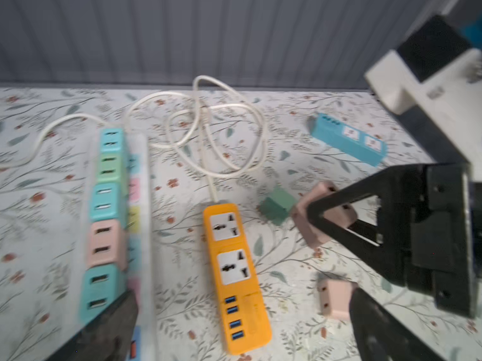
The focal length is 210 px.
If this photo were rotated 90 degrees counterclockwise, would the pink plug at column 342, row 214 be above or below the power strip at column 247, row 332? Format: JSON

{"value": "above"}

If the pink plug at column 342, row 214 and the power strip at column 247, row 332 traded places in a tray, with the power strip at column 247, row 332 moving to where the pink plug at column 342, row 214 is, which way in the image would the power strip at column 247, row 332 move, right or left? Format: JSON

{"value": "right"}

